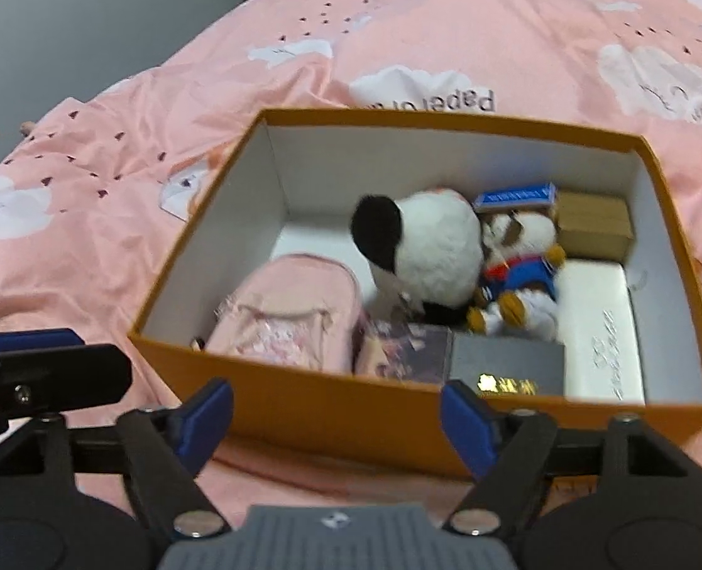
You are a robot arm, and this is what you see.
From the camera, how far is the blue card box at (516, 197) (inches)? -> roughly 13 inches
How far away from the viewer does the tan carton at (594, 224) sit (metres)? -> roughly 0.31 metres
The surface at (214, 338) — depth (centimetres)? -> roughly 28 centimetres
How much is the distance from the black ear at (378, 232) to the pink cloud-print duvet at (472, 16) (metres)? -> roughly 0.37 metres
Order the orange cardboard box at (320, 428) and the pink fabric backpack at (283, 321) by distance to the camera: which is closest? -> the orange cardboard box
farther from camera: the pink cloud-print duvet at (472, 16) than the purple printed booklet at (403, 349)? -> yep
